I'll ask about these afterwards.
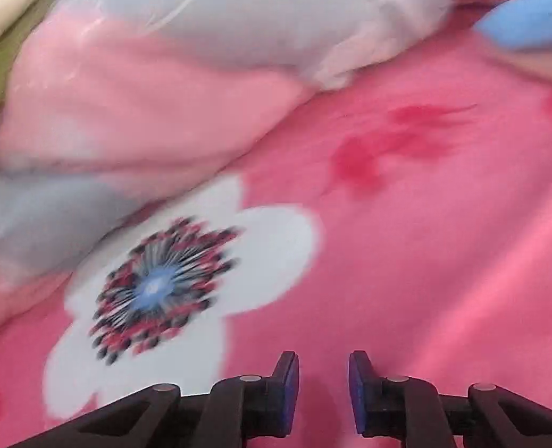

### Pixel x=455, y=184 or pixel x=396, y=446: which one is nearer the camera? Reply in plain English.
Pixel x=396, y=446, it seems.

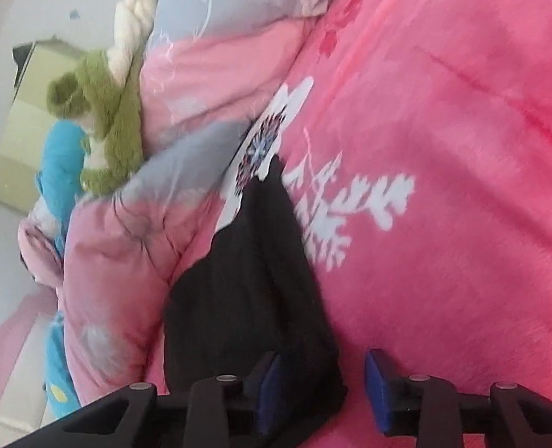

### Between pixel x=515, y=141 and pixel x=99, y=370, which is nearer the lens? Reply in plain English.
Pixel x=515, y=141 is nearer the lens.

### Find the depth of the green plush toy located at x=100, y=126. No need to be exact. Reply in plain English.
Depth: 56 centimeters.

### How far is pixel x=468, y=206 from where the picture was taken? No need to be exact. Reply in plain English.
13 centimeters from the camera.

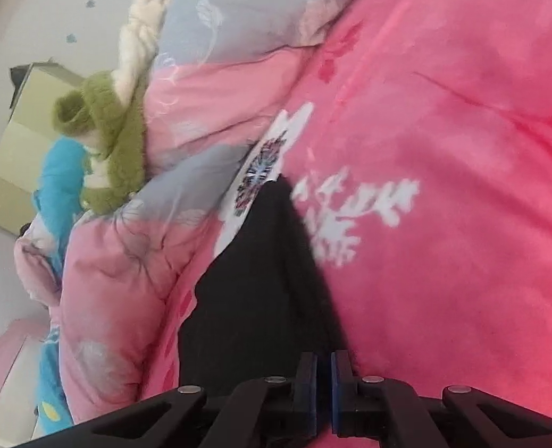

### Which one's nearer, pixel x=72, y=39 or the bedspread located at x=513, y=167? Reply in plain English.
Looks like the bedspread located at x=513, y=167.

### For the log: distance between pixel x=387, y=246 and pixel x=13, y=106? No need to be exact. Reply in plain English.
I'd say 252 centimeters.

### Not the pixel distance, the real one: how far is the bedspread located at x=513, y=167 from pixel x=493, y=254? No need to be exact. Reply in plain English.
About 4 centimeters.

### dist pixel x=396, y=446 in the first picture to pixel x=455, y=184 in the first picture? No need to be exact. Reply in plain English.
Roughly 15 centimeters in a straight line.

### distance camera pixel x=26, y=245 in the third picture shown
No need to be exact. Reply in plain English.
Around 76 centimeters.

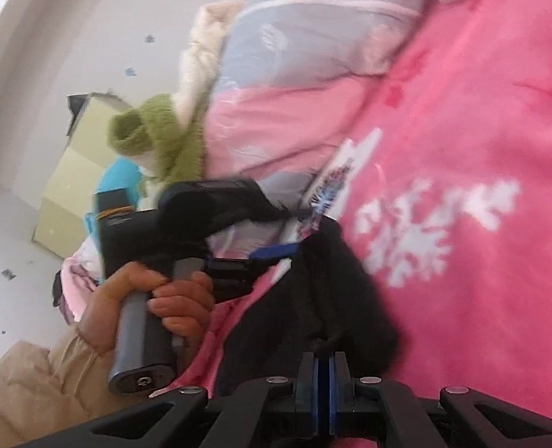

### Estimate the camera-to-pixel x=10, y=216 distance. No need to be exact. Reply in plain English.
Approximately 236 centimeters.

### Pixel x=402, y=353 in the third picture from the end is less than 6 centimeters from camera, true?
No.

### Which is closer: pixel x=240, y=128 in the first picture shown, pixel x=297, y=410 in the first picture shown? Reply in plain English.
Should be pixel x=297, y=410 in the first picture shown.

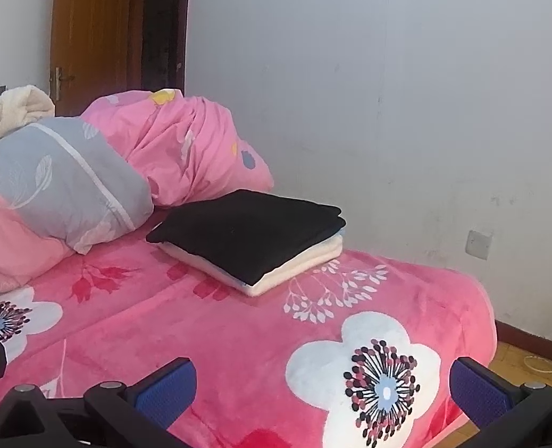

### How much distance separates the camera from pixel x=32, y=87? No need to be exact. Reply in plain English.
Looks like 62 centimeters.

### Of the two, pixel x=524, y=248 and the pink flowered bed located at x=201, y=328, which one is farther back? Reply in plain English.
Pixel x=524, y=248, I'd say.

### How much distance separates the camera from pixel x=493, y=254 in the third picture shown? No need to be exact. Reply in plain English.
Looks like 13 centimeters.

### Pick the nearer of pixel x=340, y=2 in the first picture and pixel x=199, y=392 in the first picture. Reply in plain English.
Pixel x=199, y=392 in the first picture is nearer.

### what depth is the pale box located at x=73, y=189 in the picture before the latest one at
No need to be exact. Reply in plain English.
Depth: 222 centimeters.

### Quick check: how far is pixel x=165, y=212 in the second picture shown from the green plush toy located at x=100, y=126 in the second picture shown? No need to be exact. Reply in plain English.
Best guess: 17 centimeters.

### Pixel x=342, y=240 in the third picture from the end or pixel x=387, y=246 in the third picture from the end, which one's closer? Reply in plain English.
I'd say pixel x=387, y=246 in the third picture from the end.

